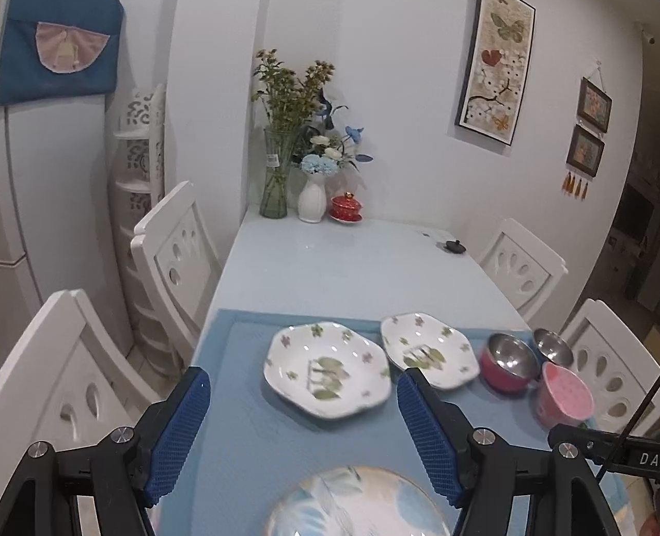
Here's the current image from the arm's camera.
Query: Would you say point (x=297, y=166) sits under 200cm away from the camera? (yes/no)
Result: yes
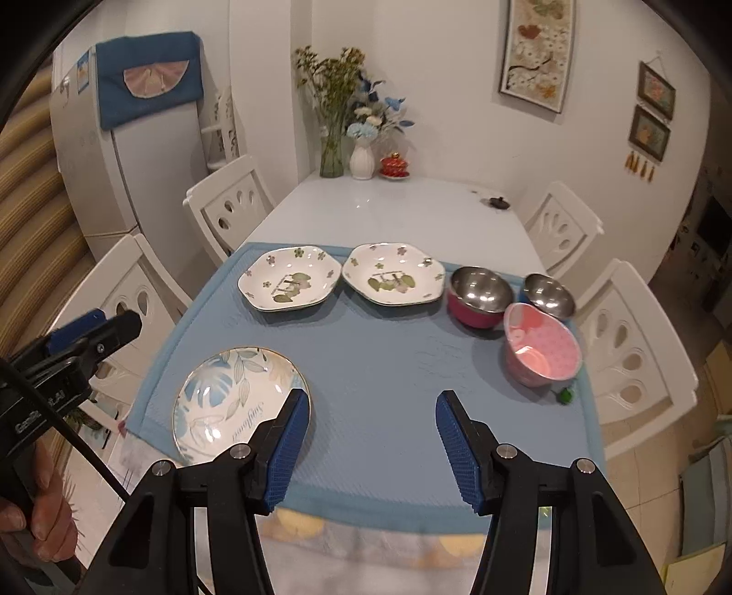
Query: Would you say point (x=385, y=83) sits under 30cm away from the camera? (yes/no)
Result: no
